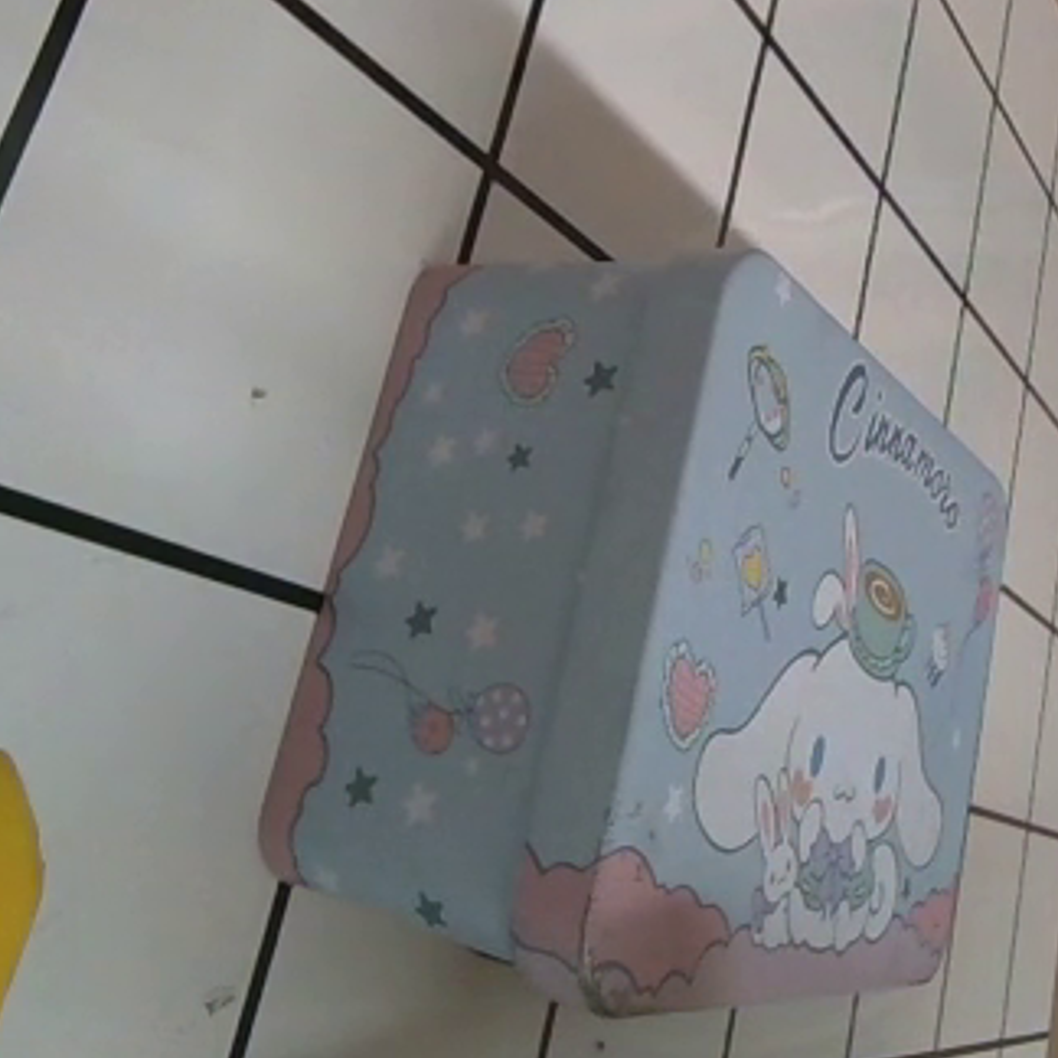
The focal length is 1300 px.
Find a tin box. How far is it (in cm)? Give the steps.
Position in the image: (657, 625)
Edge pixels: (569, 1000), (779, 265)
Size in the image = √((779 - 569)² + (1000 - 265)²) = 764 px
True size ≈ 12.5 cm
Distance from the camera = focal length × true size / size in the image = 1300 × 12.5 / 764 = 21.3 cm
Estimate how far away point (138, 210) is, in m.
0.210
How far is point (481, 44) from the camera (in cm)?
28.1
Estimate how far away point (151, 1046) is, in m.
0.214
